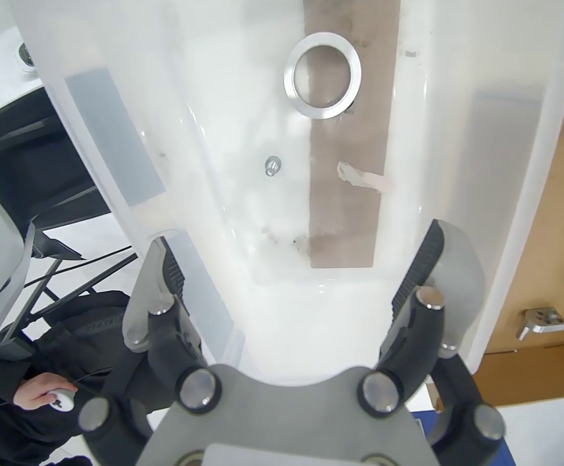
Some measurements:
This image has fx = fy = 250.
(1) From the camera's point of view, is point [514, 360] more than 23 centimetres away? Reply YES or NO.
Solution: YES.
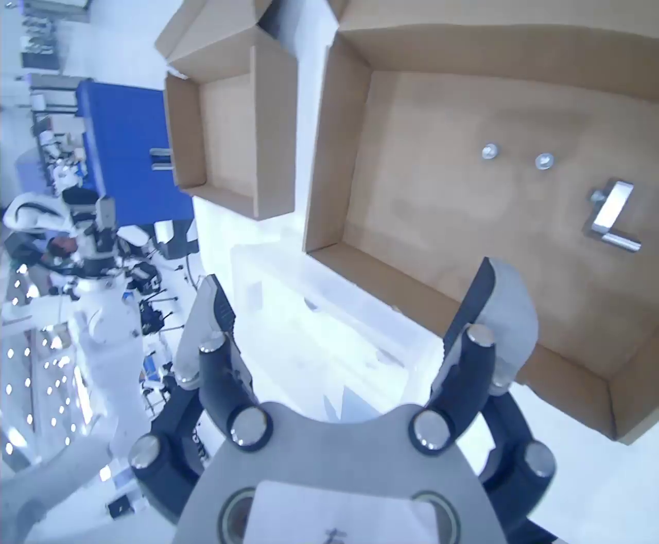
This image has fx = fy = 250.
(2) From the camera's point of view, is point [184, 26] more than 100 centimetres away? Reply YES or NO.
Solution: NO.
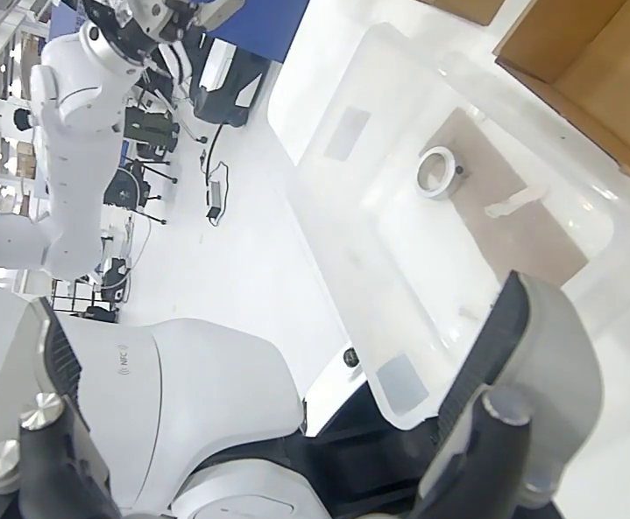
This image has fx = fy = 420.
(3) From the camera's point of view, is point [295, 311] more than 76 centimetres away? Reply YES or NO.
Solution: YES.
